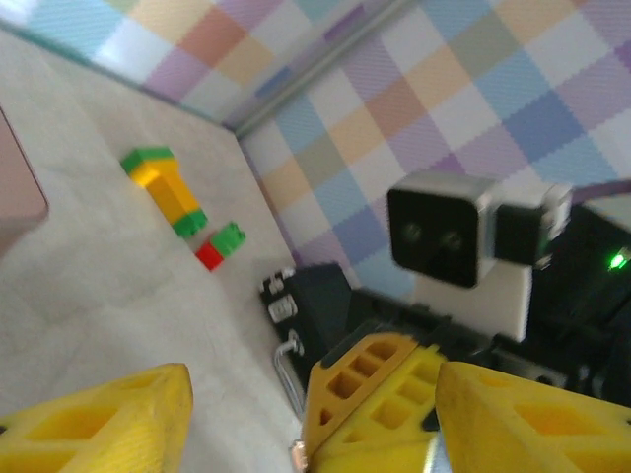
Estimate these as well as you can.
(1) Supposing the image were spun a quarter turn four times, would the thin silver shackle located at 286,378 lie to the left or right of the yellow-green-red toy block located at 166,186? Answer in JSON.
Solution: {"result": "right"}
(2) Suppose the thin silver shackle located at 286,378 is to be moved into the yellow-green-red toy block located at 166,186's column of the photo. Is the needed shift toward the left? Answer in JSON.
Solution: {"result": "yes"}
